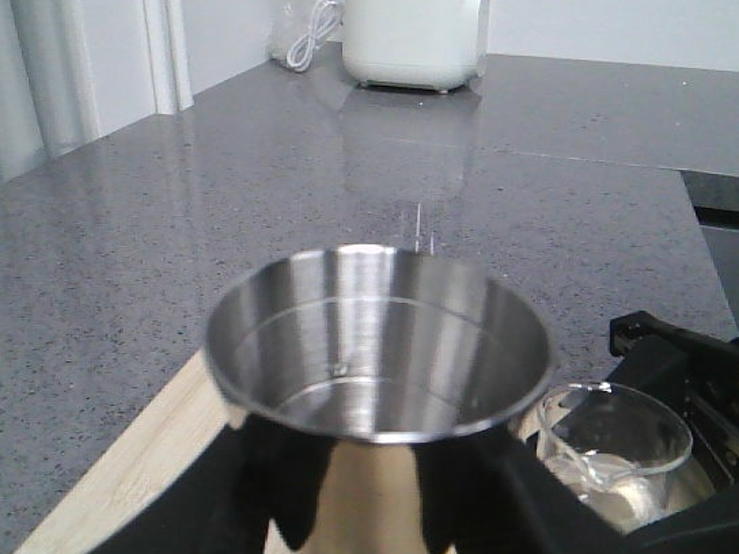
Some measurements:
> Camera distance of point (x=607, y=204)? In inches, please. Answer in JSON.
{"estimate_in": 25.1}
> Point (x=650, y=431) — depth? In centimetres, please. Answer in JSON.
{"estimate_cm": 24.4}
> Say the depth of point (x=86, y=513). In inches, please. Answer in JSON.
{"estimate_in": 10.8}
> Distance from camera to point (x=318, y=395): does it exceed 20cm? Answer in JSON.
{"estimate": false}
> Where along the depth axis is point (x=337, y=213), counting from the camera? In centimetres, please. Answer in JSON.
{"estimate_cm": 59.4}
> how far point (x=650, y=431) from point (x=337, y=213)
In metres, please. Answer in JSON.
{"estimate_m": 0.390}
